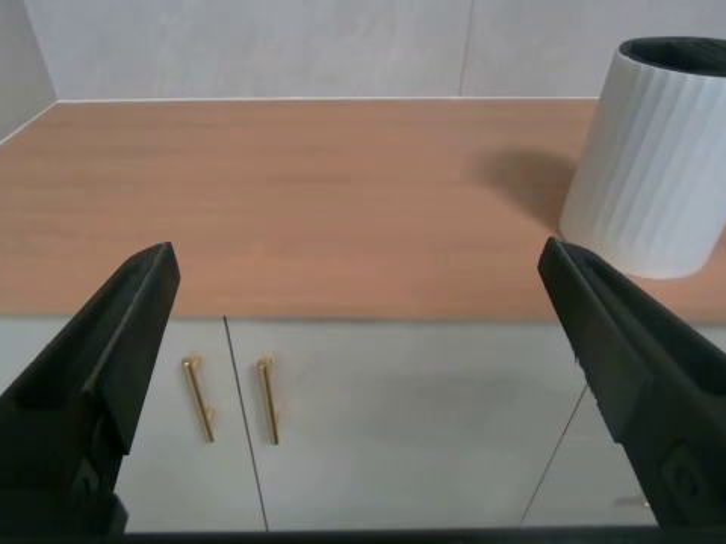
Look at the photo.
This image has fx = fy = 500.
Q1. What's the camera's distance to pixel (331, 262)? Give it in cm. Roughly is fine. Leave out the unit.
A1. 53

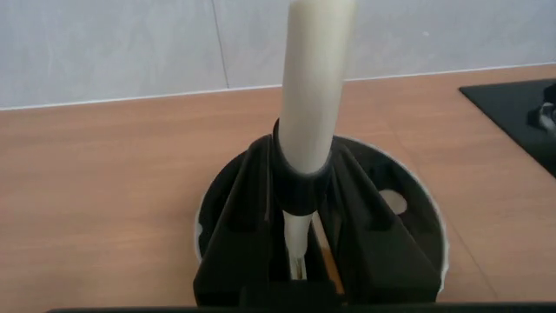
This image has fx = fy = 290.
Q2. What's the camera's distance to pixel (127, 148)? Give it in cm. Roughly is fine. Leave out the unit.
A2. 51

